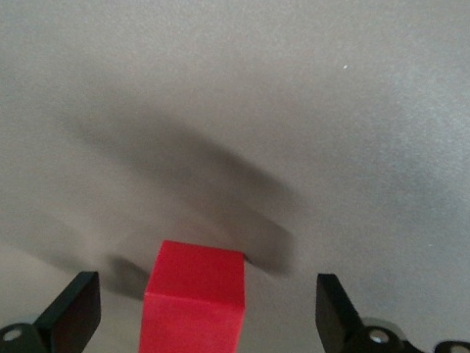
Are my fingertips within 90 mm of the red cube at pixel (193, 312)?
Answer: Yes
